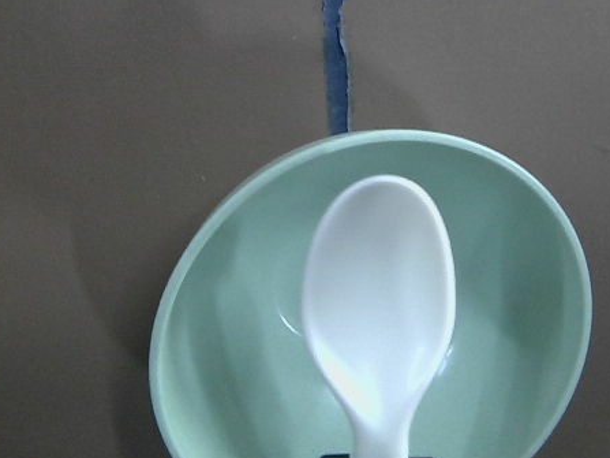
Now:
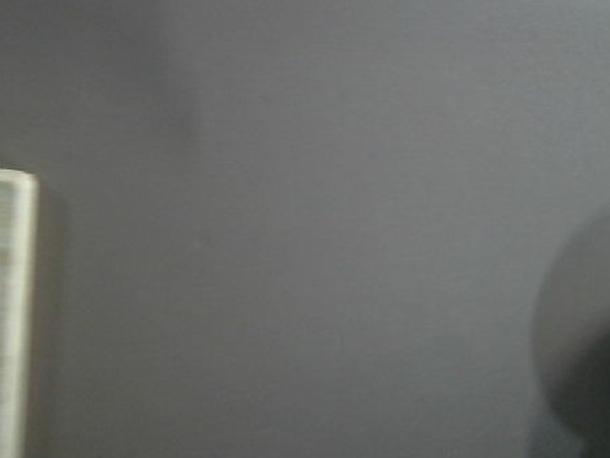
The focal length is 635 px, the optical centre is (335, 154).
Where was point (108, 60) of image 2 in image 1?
out of view
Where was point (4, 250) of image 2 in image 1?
out of view
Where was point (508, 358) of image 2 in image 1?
[51, 299]
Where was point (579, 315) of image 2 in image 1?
[154, 225]
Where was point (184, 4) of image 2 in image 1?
out of view
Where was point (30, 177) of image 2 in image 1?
out of view
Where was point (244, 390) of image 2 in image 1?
out of view
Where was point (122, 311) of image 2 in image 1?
out of view
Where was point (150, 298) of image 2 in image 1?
out of view
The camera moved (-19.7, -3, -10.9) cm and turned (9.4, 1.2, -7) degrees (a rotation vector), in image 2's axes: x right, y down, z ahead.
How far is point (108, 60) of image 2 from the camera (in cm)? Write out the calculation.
Match in image 1: out of view, so can't triangulate
Estimated depth ≈ 26.1 cm
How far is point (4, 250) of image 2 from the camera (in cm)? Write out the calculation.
Match in image 1: out of view, so can't triangulate
Estimated depth ≈ 24.9 cm
